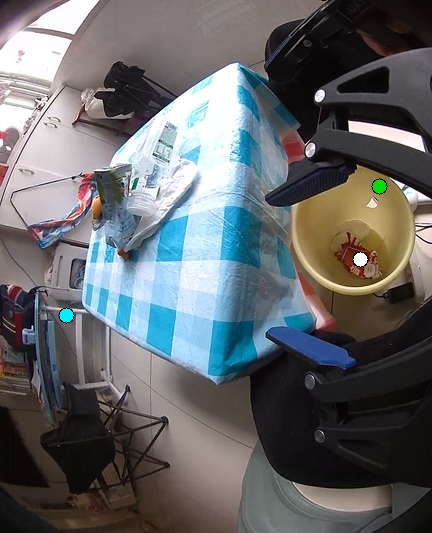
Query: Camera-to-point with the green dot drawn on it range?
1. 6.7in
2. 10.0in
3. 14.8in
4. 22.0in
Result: 2
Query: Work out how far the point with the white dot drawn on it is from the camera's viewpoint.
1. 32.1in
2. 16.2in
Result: 2
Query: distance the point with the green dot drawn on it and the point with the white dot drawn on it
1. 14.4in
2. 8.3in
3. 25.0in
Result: 2
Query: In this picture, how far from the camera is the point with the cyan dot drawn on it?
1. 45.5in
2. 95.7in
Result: 1
